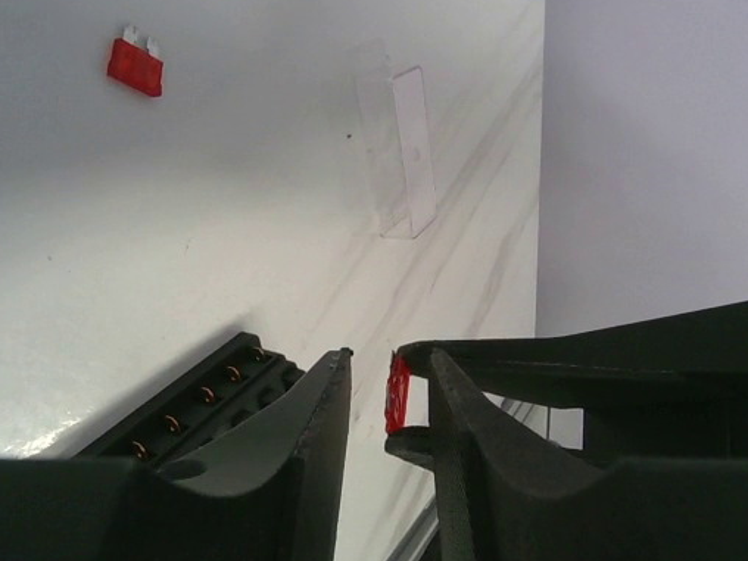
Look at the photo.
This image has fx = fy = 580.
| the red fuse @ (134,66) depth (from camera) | 19 cm |
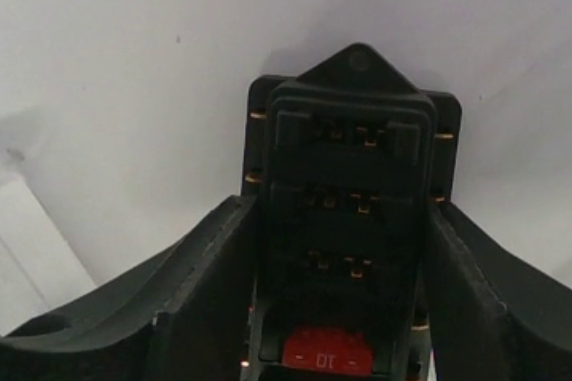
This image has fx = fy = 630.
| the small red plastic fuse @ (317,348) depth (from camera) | 14 cm |
